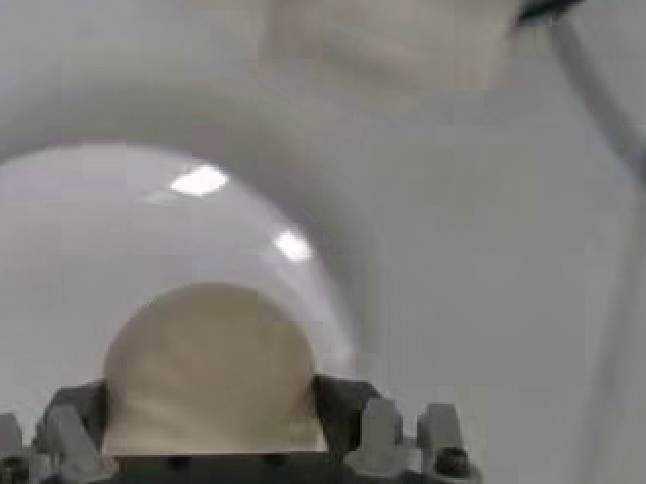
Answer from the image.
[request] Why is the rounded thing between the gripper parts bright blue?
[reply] It isn't blue; it's beige.
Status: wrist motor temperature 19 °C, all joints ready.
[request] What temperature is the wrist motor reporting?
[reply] The wrist motor is reporting 19 °C.
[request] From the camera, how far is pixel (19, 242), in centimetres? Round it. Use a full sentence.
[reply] Measured from the camera, pixel (19, 242) is 38 centimetres away.
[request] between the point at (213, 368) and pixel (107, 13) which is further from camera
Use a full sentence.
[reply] Of the point at (213, 368) and pixel (107, 13), the one farther from the camera is pixel (107, 13).
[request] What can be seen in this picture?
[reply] A beige rounded object, a shiny white round dish, gripper parts, a grey cable-like strip and a blurry beige patch.
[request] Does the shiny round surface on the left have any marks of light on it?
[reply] Yes, it has two bright white reflections near its curved edge.
